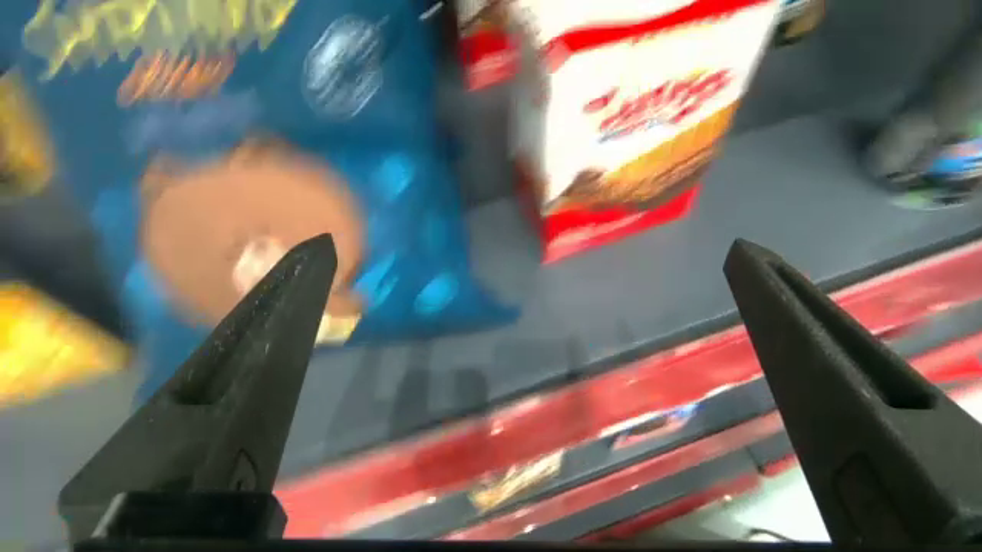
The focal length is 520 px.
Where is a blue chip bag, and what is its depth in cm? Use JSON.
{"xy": [240, 109], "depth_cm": 18.4}
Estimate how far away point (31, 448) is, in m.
0.26
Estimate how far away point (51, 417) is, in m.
0.26
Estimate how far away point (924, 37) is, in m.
0.42
